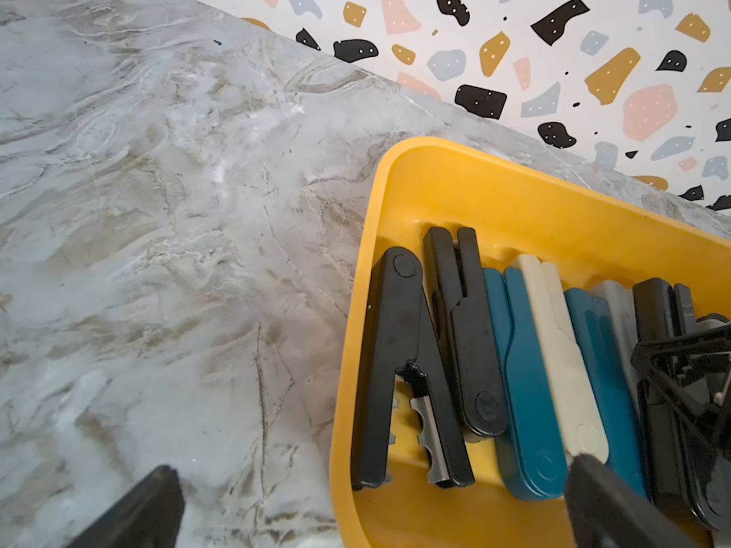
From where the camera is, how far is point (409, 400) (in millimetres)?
239

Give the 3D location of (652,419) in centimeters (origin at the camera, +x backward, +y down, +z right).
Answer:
(-23.5, 8.3, 17.5)

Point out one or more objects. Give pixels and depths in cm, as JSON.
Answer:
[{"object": "grey marble-patterned worktop", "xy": [121, 205], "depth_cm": 25.1}]

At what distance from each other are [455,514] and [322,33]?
15.83 inches

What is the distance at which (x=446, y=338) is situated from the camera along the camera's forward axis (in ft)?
0.814

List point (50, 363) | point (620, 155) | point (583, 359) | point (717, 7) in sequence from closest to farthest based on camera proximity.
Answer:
point (50, 363), point (583, 359), point (717, 7), point (620, 155)

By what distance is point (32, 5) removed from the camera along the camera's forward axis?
1.004 feet

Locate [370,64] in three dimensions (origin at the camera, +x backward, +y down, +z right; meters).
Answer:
(-0.400, -0.208, 0.006)

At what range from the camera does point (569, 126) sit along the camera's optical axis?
16.64 inches

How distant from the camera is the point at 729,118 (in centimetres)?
39.3

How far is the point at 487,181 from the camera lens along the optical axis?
26.9cm

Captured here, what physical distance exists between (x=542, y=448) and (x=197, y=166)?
28.6 centimetres

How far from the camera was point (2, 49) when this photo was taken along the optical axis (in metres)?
0.280

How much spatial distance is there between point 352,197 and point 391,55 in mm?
179

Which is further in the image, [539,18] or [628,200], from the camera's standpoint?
[628,200]

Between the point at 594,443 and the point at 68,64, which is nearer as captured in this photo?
the point at 594,443

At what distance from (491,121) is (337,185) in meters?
0.203

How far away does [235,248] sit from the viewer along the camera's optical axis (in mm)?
259
